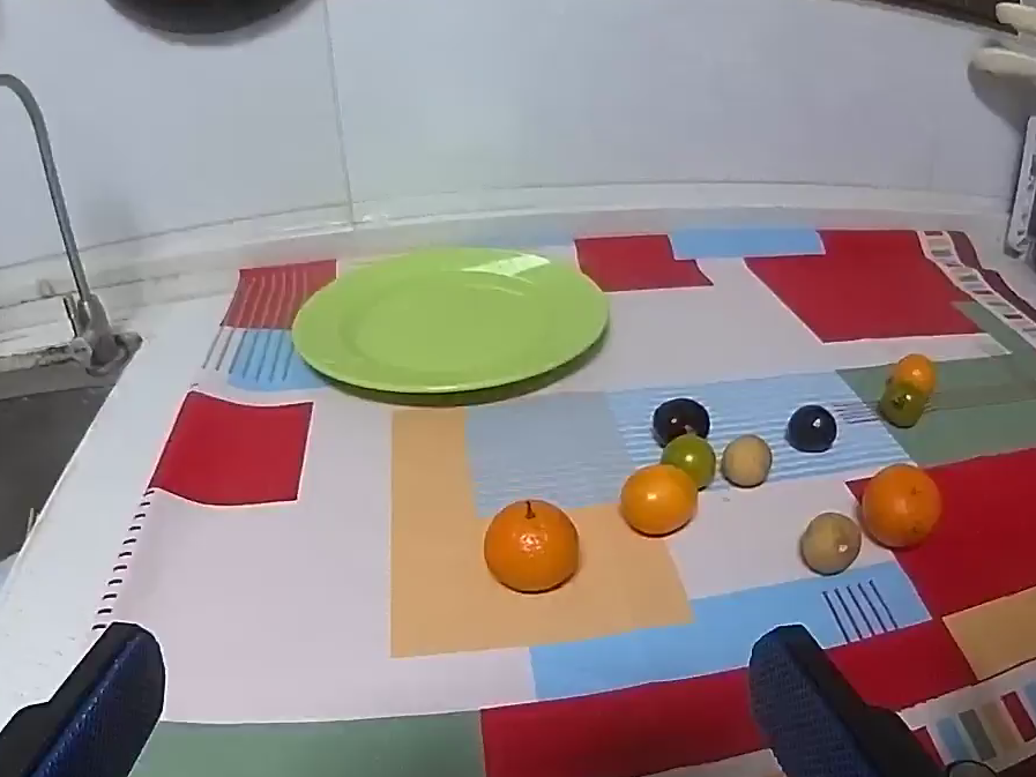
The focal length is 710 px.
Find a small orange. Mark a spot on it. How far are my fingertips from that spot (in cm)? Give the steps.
Where the fingertips would meet: pixel (455, 612), depth ≈ 13.1 cm
Small orange: pixel (531, 543), depth ≈ 28.4 cm
Forward = object depth - fingertip depth = 28.4 - 13.1 = 15.3 cm
Right of the fingertips ≈ 3.1 cm
Down from the fingertips ≈ 1.2 cm
Total distance = √(forward² + right² + down²) = √(15.3² + 3.1² + 1.2²) = 15.7 cm
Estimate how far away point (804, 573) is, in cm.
28.8
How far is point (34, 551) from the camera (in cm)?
33.3
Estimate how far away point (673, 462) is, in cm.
33.4
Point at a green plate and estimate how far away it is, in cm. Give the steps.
Pixel: (435, 319)
Opposite edges: (295, 321), (606, 321)
Size in pixels = 606 - 295 = 311 px
True size ≈ 21.6 cm
Depth = focal length · true size / size in pixels = 710 · 21.6 / 311 = 49.3 cm
